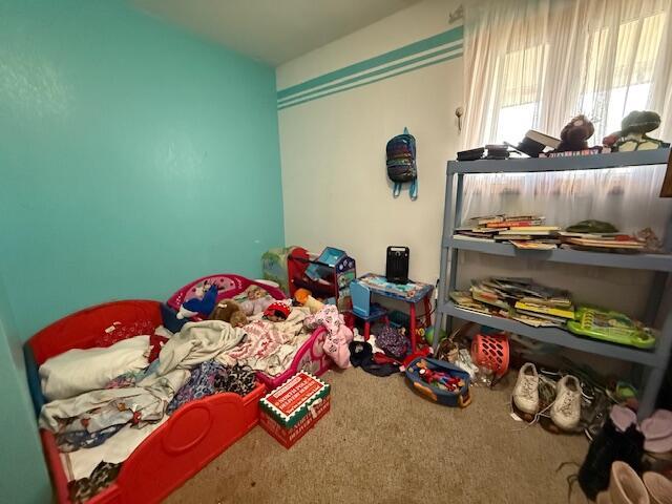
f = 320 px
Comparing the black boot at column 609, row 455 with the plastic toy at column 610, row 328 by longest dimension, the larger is the plastic toy.
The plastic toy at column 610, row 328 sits 4 ft from the camera.
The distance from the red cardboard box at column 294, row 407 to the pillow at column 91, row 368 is 3 ft.
